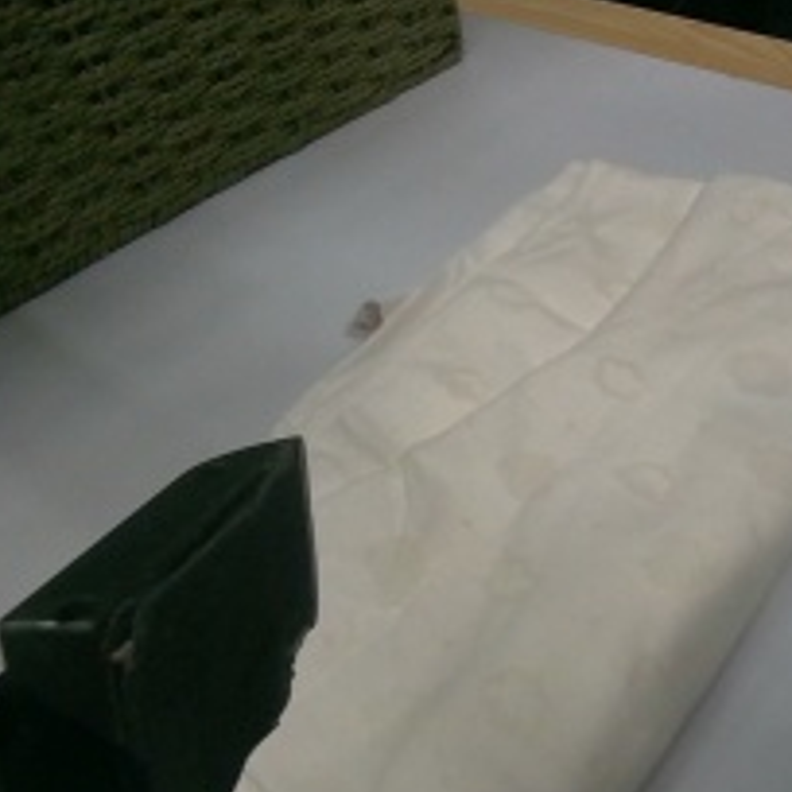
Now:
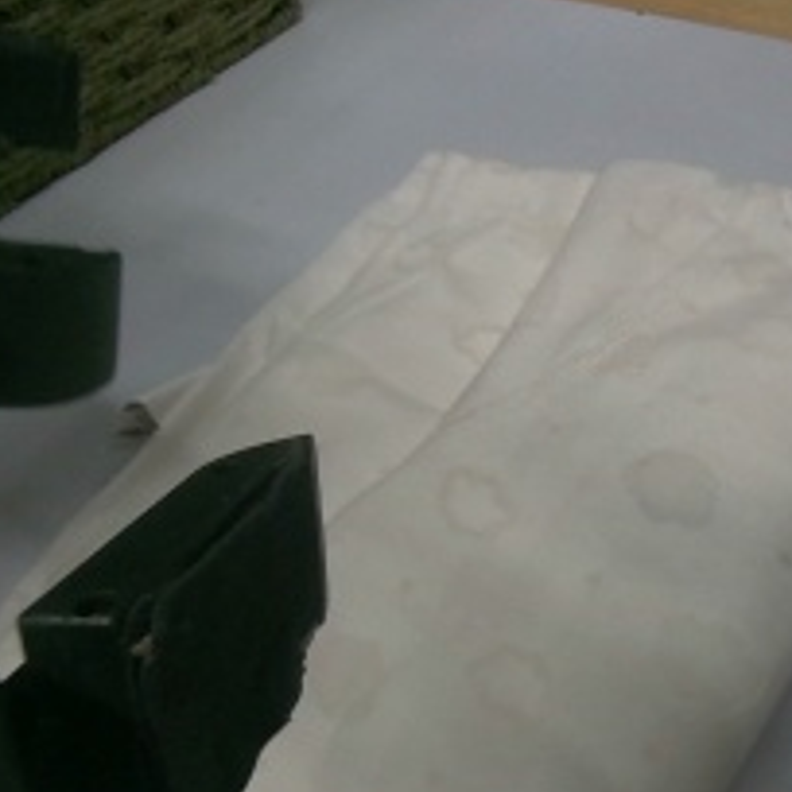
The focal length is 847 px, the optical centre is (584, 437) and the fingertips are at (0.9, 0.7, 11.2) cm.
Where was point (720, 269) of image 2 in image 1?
out of view
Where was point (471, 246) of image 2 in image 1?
[610, 224]
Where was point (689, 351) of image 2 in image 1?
[772, 294]
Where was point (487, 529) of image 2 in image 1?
[629, 393]
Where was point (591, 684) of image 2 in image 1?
[702, 482]
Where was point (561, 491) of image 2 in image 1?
[681, 372]
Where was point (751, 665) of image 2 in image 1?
out of view
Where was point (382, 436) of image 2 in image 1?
[546, 339]
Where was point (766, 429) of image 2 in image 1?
out of view
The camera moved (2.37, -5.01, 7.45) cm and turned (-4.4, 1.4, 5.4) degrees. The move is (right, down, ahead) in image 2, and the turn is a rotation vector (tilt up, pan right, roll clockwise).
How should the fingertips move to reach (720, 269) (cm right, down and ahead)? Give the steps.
Match in image 1: out of view, so can't triangulate
Estimated depth ~ 20.1 cm
Right of the camera = (x - centre x) * depth / focal length = (720 - 584) * 20.1 / 847 = 3.2 cm
Down from the camera = (y - centre y) * depth / focal length = (269 - 437) * 20.1 / 847 = -4.0 cm
Offset = (right, down, depth) - fingertips = (3.2, -4.0, 20.1) - (0.9, 0.7, 11.2) = (2.3, -4.7, 8.9) cm
Between the fingers? no
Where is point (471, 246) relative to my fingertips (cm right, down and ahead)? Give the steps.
Match in image 1: (610, 224)
Lens distortion: small
With the camera's turn undone = (610, 224) rotated by (4.4, -1.4, -5.4) degrees = (566, 153)
Shift in x = 566 - 471 = 95 px
Pixels from centre = 566 - 584 = -18 px
Depth = (focal length * move right - pixels from centre * move ahead) / shift = (847 * 2.37 - (-18) * 7.45) / 95 = (2007.39 - (-134.1)) / 95 = 2141.49 / 95 = 22.5 cm
Right of the camera = (x - centre x) * depth / focal length = (471 - 584) * 22.5 / 847 = -3.0 cm
Down from the camera = (y - centre y) * depth / focal length = (246 - 437) * 22.5 / 847 = -5.1 cm
Offset = (right, down, depth) - fingertips = (-3.0, -5.1, 22.5) - (0.9, 0.7, 11.2) = (-3.9, -5.8, 11.3) cm
Between the fingers? no
